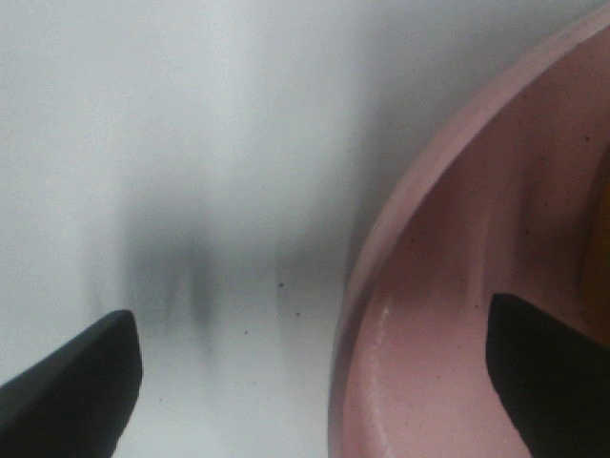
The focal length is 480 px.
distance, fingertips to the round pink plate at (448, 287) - 42 mm
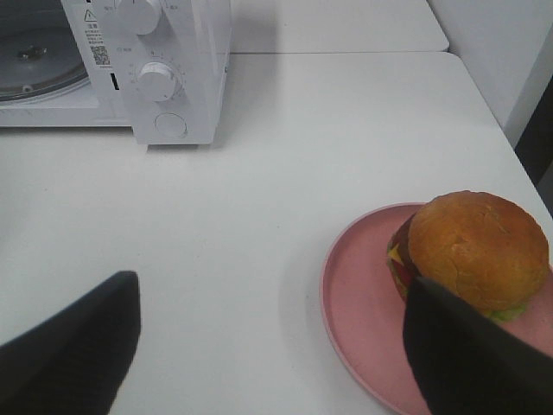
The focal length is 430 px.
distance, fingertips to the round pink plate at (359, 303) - 275 mm
